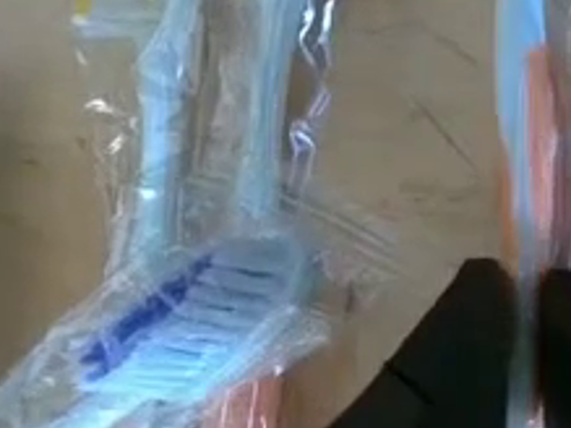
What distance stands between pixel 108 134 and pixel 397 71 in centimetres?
3.9

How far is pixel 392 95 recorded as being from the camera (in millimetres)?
91

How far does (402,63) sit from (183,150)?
0.097ft

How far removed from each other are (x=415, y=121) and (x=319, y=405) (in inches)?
1.40

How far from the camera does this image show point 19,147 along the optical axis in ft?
0.38

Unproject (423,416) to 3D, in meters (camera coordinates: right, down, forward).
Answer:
(0.011, 0.016, 0.067)

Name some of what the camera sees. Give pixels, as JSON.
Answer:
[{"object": "handle", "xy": [520, 236]}]

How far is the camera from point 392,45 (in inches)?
3.57

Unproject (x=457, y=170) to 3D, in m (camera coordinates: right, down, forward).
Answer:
(0.018, -0.005, 0.088)

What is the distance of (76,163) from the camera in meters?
0.11

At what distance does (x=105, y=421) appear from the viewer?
0.11 metres

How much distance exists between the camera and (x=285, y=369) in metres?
0.10

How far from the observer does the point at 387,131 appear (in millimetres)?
91

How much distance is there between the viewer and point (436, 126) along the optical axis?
0.09 m
